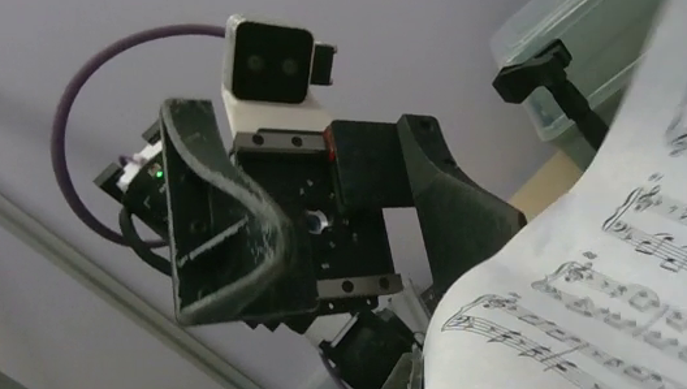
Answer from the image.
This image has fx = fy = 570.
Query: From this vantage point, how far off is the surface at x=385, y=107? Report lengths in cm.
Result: Roughly 86.1 centimeters
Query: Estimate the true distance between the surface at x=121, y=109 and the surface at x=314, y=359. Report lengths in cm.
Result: Roughly 47.3 centimeters
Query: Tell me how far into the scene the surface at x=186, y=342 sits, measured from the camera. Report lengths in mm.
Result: Roughly 888 millimeters
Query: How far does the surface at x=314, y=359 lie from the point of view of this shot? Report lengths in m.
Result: Roughly 0.938 meters
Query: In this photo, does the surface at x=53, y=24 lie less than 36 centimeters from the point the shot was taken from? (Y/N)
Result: N
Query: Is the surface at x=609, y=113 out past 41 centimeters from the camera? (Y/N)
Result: Y
